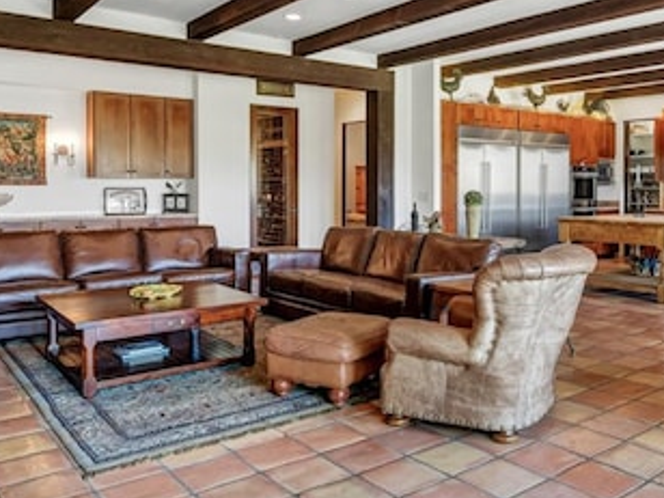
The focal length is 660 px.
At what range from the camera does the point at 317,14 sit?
6.11 m

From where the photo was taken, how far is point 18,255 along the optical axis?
583 centimetres

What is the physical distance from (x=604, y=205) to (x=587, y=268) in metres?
7.91

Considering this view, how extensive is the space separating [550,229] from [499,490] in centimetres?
735

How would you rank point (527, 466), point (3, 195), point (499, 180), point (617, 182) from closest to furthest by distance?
point (527, 466), point (3, 195), point (499, 180), point (617, 182)

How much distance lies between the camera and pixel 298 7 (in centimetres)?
595

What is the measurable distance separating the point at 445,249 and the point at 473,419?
83.6 inches

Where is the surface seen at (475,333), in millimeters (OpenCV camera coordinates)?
(681, 389, 3046)

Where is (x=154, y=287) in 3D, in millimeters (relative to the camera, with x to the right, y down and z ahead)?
(-1150, 240, 4702)

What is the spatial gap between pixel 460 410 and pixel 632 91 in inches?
314

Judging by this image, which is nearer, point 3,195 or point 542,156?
point 3,195

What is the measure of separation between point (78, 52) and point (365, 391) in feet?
13.9

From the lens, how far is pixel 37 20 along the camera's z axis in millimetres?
5898

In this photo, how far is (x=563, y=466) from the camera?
2778 millimetres

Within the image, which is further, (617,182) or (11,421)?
(617,182)

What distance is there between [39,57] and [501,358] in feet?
20.7

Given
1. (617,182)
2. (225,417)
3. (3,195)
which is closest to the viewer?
(225,417)

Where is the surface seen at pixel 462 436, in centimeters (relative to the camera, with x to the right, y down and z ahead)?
(64, 89, 318)

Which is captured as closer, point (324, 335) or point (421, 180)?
point (324, 335)

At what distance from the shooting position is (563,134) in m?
9.41

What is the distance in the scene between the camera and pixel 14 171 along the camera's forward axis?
293 inches

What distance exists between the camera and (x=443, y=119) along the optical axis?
8188 mm

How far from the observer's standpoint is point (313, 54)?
7350 millimetres
